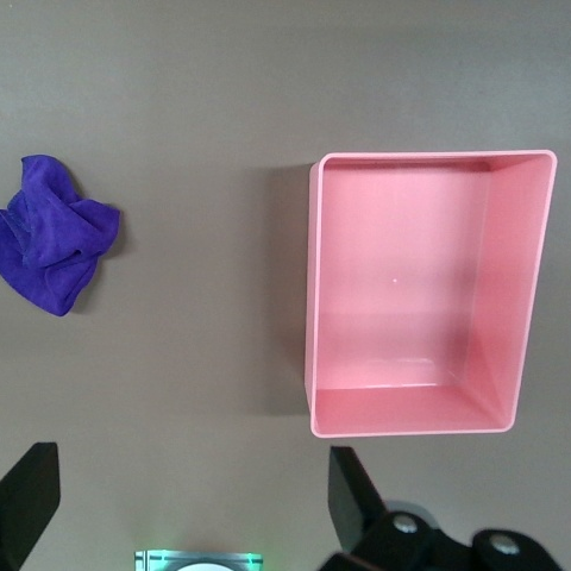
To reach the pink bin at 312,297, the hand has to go right.
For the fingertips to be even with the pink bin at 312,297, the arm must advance 0.371 meters.
